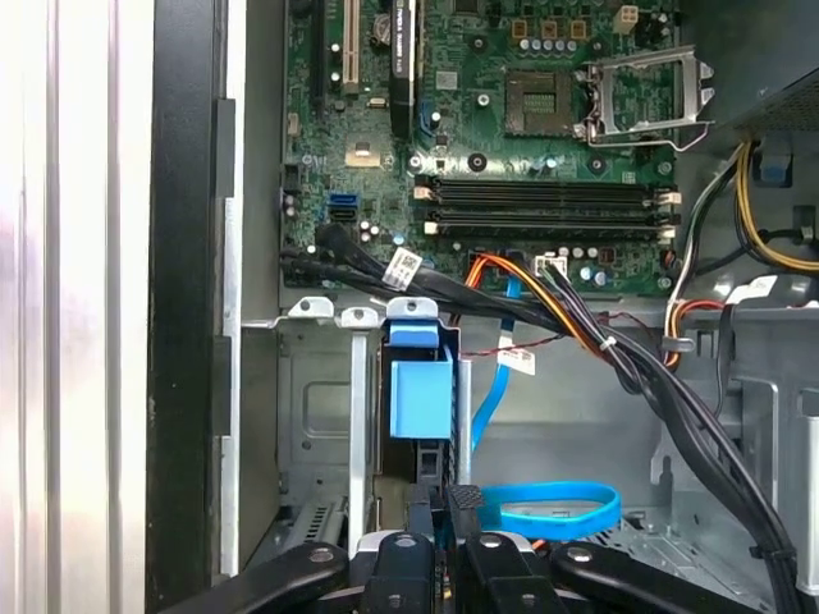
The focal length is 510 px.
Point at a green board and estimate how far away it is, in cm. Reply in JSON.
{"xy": [467, 76], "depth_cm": 31.6}
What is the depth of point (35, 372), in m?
0.329
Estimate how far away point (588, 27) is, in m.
0.315
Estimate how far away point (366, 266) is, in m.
0.253
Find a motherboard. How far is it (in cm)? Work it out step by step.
Location: (439, 114)
Opposite edges: (286, 148), (671, 148)
Apparent span = 671 − 286 = 385 px
True span ≈ 24.0 cm
Depth = focal length × true span / apparent span = 510 × 24.0 / 385 = 31.8 cm
